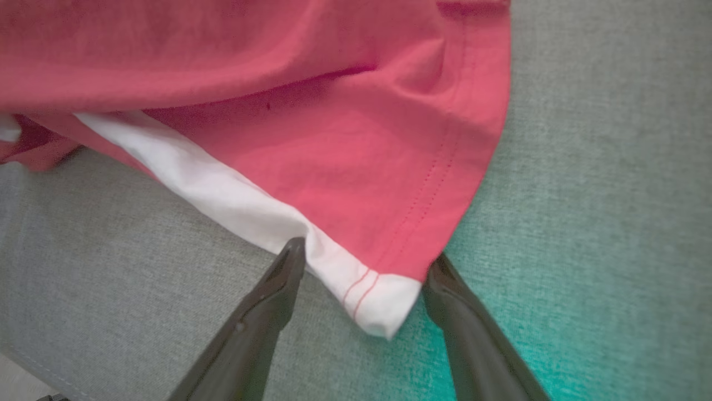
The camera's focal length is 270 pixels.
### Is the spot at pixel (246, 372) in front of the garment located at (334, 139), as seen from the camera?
yep

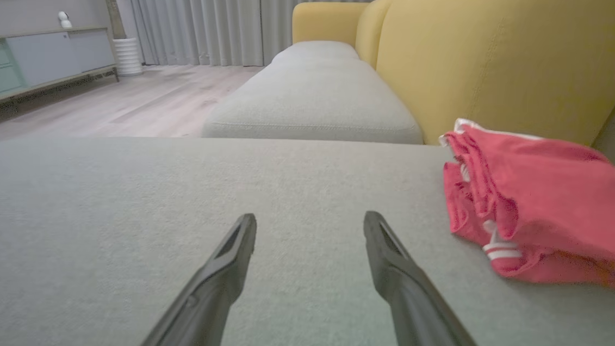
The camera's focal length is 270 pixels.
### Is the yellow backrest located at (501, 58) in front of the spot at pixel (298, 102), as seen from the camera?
yep

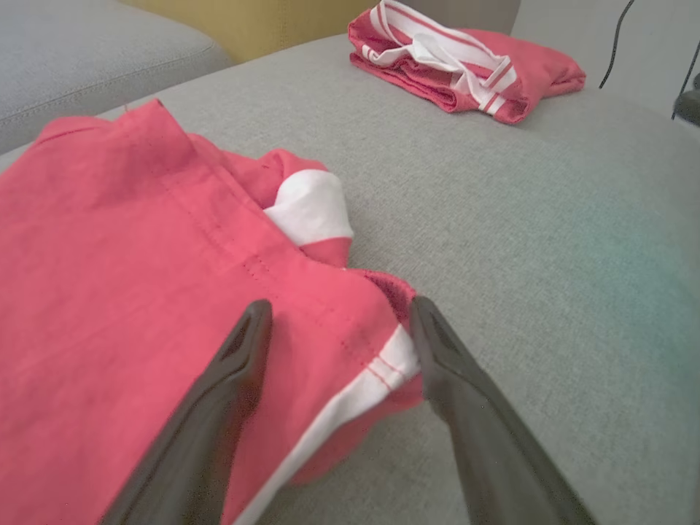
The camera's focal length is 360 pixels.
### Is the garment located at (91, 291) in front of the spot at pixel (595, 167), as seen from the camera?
yep

